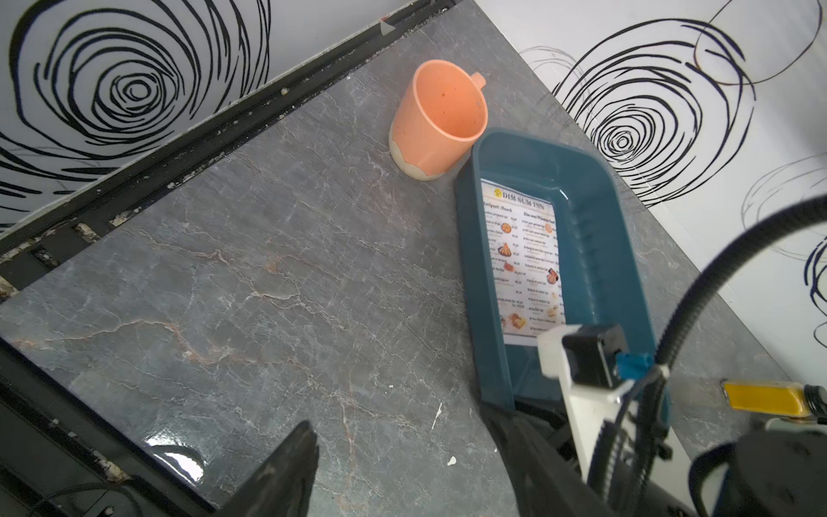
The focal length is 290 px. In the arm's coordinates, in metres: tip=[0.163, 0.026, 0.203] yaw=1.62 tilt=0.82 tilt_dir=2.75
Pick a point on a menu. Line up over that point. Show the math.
Menu: pixel (521, 225)
Going straight down, the gripper lands at: (324, 370)
Gap right in the image ~ 0.259 m
Gap up in the image ~ 0.172 m
Image right, in the arm's axes = (cos(yaw), sin(yaw)) = (cos(1.62), sin(1.62)) = (-0.049, 0.999)
Image up, in the arm's axes = (-sin(yaw), cos(yaw)) = (-0.999, -0.049)
Move = gap right * image right + gap up * image up = 0.259 * (-0.049, 0.999) + 0.172 * (-0.999, -0.049) = (-0.185, 0.250) m
Target = tip + move = (0.163, 0.026) + (-0.185, 0.250) = (-0.022, 0.276) m
Distance to move = sqrt((-0.185)**2 + 0.250**2) = 0.311 m
Lined up before moving (within 0.02 m)? 0.311 >= 0.02, so no
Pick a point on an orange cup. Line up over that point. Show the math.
Orange cup: pixel (420, 135)
Going straight down, the gripper lands at: (324, 370)
Gap right in the image ~ 0.072 m
Gap up in the image ~ 0.215 m
Image right, in the arm's axes = (cos(yaw), sin(yaw)) = (cos(1.62), sin(1.62)) = (-0.049, 0.999)
Image up, in the arm's axes = (-sin(yaw), cos(yaw)) = (-0.999, -0.049)
Move = gap right * image right + gap up * image up = 0.072 * (-0.049, 0.999) + 0.215 * (-0.999, -0.049) = (-0.218, 0.061) m
Target = tip + move = (0.163, 0.026) + (-0.218, 0.061) = (-0.055, 0.087) m
Distance to move = sqrt((-0.218)**2 + 0.061**2) = 0.226 m
Lined up before moving (within 0.02 m)? 0.226 >= 0.02, so no
